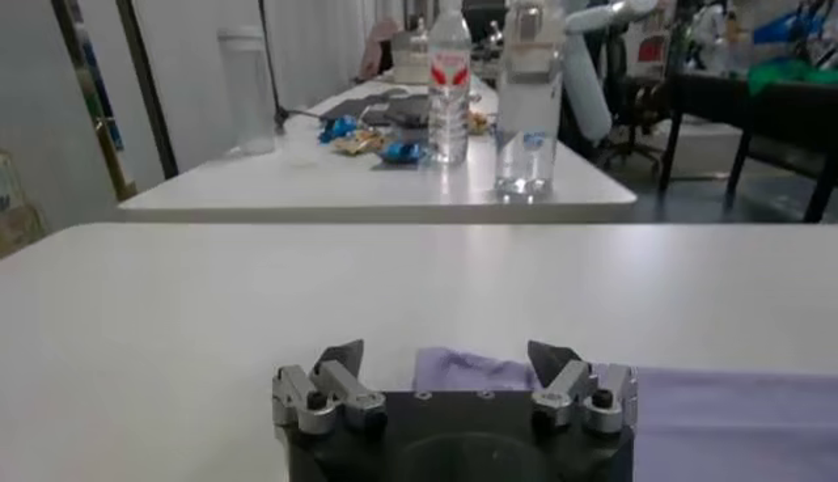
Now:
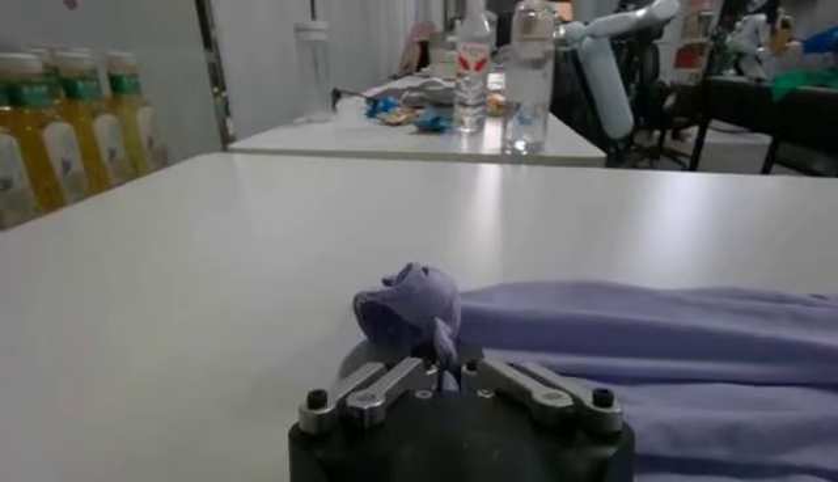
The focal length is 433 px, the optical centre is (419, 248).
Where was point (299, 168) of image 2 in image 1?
[210, 247]
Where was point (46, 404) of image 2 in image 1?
out of view
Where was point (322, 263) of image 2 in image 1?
out of view
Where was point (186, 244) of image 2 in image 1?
out of view
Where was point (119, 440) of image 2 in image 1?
out of view
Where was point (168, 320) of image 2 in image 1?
out of view
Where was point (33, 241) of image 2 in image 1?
out of view
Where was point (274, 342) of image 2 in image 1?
out of view
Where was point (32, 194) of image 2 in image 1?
out of view
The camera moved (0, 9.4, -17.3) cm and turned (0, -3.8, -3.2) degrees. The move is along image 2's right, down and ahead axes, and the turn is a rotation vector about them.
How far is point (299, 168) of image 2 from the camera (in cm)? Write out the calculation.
Match in image 1: (210, 247)
Lens distortion: small
Without the rotation = (210, 247) rotated by (0, 3.8, 3.2) degrees = (245, 236)
Disparity in y = 236 − 168 = 68 px
Pixels from centre = 236 − 248 = -12 px
Depth = (focal length × move down − pixels from centre × move ahead) ÷ disparity = (433 × 9.4 − (-12) × (-17.3)) ÷ 68 = (4070.2 − 207.6) ÷ 68 = 3862.6 ÷ 68 = 56.8 cm
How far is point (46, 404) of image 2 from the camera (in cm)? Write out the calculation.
Match in image 1: out of view, so can't triangulate
Depth by eye ≈ 21.1 cm
